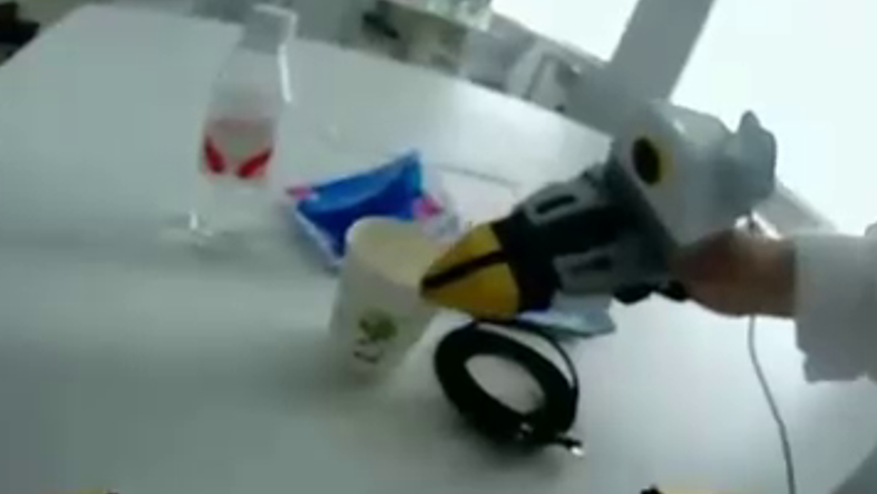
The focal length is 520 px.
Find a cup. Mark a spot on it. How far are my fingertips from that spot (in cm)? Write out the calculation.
Where the fingertips would meet: pixel (353, 478), depth ≈ 12.4 cm
Cup: pixel (381, 313), depth ≈ 29.5 cm
Ahead = object depth − fingertip depth = 29.5 − 12.4 = 17.1 cm
Right of the fingertips ≈ 1.3 cm
Down from the fingertips ≈ -3.0 cm
Straight-line distance = √(ahead² + right² + down²) = √(17.1² + 1.3² + (-3.0)²) = 17.4 cm
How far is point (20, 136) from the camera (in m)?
0.416
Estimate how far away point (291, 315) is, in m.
0.350
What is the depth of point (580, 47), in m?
3.234
